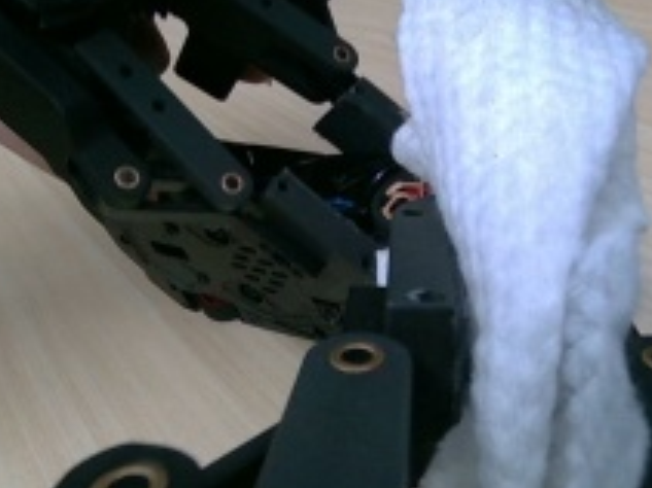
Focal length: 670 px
**how far between the surface at (378, 242) and the surface at (548, 7)
(Unit: m)**
0.087

**How far does the camera sit from the surface at (180, 270), in m?**
0.198

**Work out how far the surface at (560, 149) is from the camera's viewpoint. (Unit: m)**
0.077

